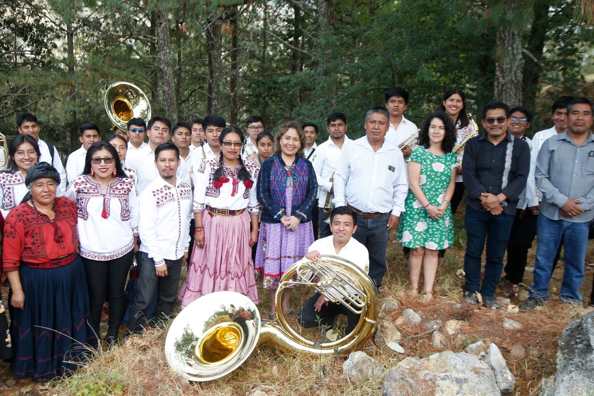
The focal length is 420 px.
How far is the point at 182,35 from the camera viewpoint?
11555 millimetres

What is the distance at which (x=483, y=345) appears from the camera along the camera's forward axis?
10.1 feet

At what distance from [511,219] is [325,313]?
185 centimetres

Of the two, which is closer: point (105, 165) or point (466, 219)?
point (105, 165)

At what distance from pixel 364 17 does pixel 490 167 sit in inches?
280

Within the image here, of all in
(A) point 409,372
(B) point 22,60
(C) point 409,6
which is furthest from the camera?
(B) point 22,60

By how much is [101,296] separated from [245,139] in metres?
2.53

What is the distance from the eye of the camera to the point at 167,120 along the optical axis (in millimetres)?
4535

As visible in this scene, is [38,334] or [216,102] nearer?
[38,334]

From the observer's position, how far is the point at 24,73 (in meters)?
8.33

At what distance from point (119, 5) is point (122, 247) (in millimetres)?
6232

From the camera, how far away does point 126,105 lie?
5867mm

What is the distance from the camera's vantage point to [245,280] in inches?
153

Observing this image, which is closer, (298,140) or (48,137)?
(298,140)

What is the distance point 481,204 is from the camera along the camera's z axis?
12.2 ft

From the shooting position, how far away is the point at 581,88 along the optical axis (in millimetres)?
7832

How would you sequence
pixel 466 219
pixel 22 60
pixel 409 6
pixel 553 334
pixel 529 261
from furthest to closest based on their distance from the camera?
1. pixel 22 60
2. pixel 409 6
3. pixel 529 261
4. pixel 466 219
5. pixel 553 334

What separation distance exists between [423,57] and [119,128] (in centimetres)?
483

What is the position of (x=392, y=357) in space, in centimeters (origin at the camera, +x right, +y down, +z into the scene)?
(72, 120, 314)

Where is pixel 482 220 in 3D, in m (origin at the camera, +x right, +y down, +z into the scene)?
(1.68, 0.21, 3.77)

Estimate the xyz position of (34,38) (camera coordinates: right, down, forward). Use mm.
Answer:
(-6794, -4126, 10773)

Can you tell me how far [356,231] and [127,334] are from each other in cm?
223

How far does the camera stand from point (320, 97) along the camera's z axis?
8.86 m
